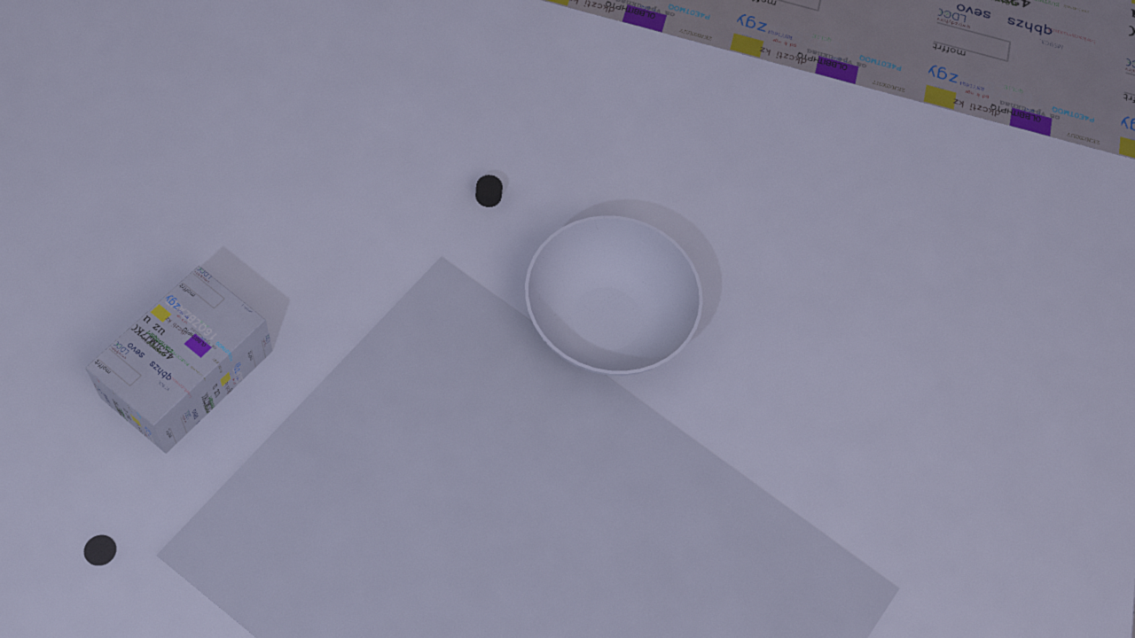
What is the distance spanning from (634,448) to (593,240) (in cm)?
19.4

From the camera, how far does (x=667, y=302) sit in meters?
1.251

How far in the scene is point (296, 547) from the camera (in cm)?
113.4

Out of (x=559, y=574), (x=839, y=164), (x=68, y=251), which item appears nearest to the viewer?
(x=559, y=574)

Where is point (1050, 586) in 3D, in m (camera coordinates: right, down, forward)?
(0.412, 0.228, 1.185)

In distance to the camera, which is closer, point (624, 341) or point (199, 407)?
point (199, 407)

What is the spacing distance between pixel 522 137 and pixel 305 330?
28.7 centimetres

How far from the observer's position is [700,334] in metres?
1.261

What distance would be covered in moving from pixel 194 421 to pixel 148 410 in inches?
2.46

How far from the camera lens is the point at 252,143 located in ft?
4.283

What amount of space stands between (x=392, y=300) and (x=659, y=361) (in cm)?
25.0

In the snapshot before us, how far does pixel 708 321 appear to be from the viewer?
1.267 metres

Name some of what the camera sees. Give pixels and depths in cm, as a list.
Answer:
- box [181,359]: 113.2 cm
- cap [489,190]: 128.6 cm

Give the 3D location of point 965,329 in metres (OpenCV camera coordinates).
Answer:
(0.370, 0.009, 1.290)

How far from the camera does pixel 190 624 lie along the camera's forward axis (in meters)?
1.100

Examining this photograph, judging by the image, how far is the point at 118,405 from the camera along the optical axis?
3.754 feet

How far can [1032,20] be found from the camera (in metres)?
2.607

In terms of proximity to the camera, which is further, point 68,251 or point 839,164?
point 839,164
